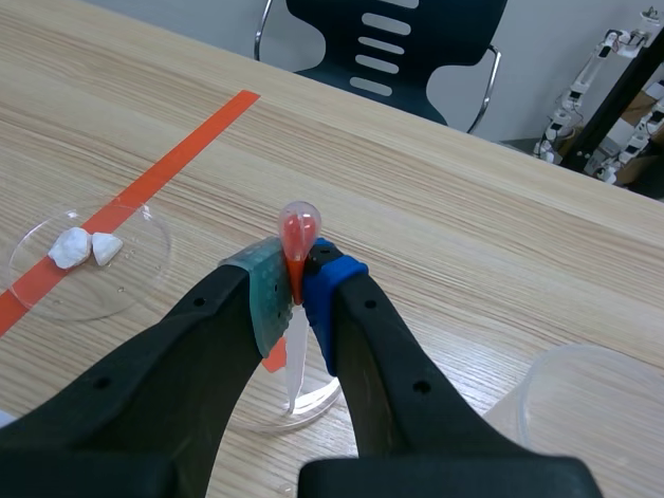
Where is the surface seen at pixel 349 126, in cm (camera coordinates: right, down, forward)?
(1.7, -11.7, 39.3)

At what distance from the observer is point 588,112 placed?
1.481m

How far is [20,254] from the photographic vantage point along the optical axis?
0.817 feet

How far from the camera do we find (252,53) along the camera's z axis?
1076mm

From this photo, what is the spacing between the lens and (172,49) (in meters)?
0.434

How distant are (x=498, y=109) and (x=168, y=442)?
1.697m

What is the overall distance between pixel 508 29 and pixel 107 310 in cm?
146.3

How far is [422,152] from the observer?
0.384 meters

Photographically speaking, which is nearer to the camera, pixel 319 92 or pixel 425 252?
pixel 425 252

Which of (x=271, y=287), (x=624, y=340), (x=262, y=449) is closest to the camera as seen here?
(x=271, y=287)

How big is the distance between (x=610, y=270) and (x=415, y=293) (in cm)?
17.2

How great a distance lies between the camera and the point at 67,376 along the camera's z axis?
0.686ft

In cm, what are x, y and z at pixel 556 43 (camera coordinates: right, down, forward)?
(75.5, -69.0, 136.2)

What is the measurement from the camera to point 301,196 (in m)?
0.322

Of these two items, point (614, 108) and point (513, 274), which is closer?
point (513, 274)

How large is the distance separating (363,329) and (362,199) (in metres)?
0.264

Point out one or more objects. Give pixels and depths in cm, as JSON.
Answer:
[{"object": "petri dish", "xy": [317, 389], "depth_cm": 22.6}, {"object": "bench", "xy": [467, 206], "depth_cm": 34.4}, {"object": "dropper", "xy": [299, 221], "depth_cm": 9.3}]

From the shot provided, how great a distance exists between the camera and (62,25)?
0.431 metres
